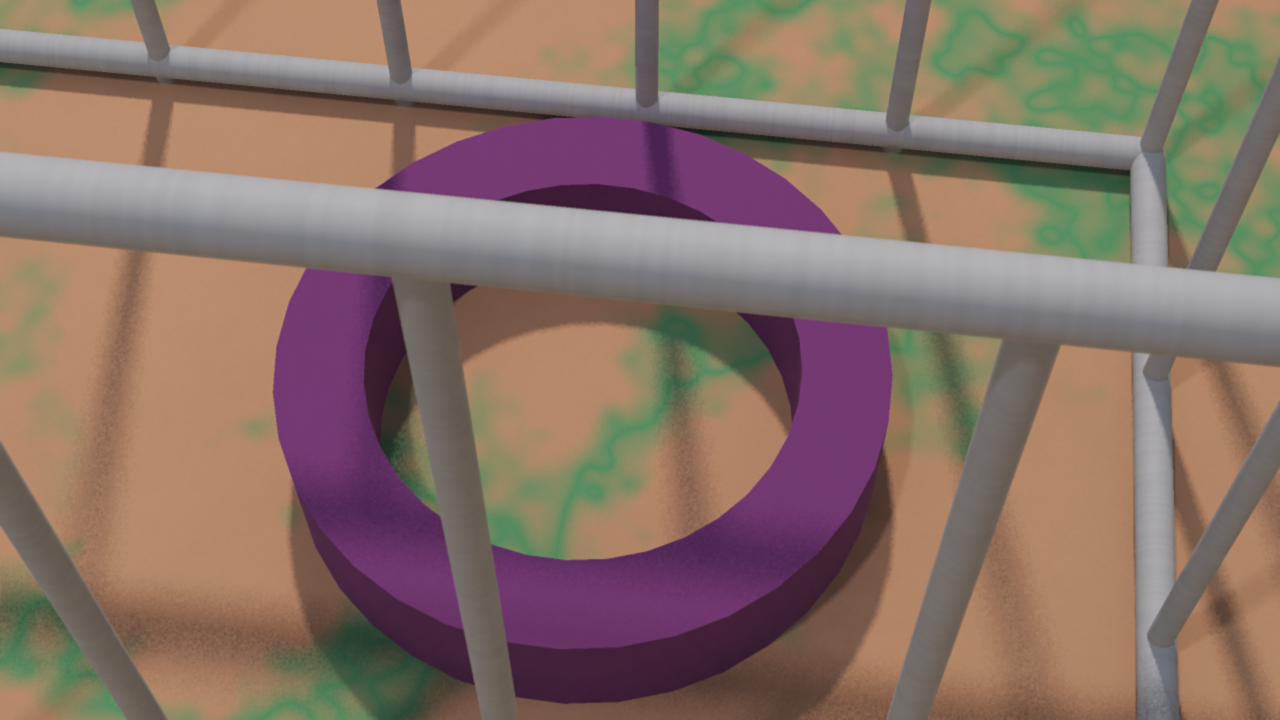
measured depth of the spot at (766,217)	34.7 cm
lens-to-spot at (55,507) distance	34.4 cm
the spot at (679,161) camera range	35.4 cm
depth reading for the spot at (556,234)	14.8 cm
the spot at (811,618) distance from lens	33.2 cm
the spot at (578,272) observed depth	14.8 cm
